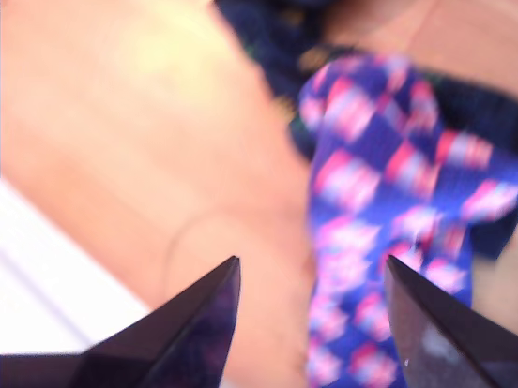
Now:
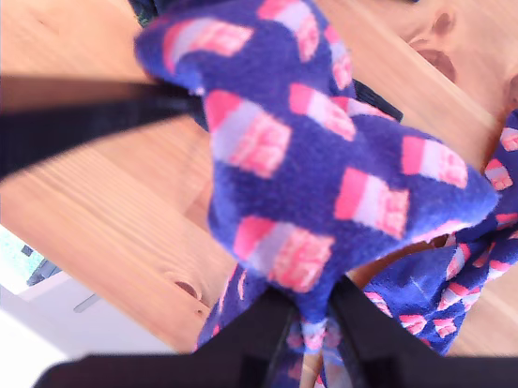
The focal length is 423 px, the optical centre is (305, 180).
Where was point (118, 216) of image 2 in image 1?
hidden
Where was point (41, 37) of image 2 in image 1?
[160, 98]
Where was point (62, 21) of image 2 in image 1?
[178, 79]
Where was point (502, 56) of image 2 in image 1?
out of view
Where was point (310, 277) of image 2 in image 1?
moved
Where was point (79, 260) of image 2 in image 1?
hidden
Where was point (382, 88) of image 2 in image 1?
out of view
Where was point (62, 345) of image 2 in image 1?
out of view
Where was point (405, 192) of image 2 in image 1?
moved
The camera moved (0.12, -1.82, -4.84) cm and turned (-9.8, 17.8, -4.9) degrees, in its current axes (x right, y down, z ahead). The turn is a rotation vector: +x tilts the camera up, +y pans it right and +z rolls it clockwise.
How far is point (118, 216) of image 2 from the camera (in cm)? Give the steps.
In image 1: hidden, so can't triangulate
Estimated depth ≈ 29.7 cm
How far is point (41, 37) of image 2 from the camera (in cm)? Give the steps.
In image 1: (160, 98)
Lens distortion: small
Corrected for the turn = (160, 98) rotated by (9.8, -17.8, 4.9) degrees = (-12, -26)
Disparity in y = -26 - 37 = -63 px
Pixels from centre = -26 - 180 = -206 px
Depth = (focal length · move down - pixels from centre · move ahead) / disparity = (423 · (-1.82) - (-206) · (-4.84)) / (-63) = (-769.86 - 997.04) / (-63) = -1766.9 / (-63) = 28.0 cm
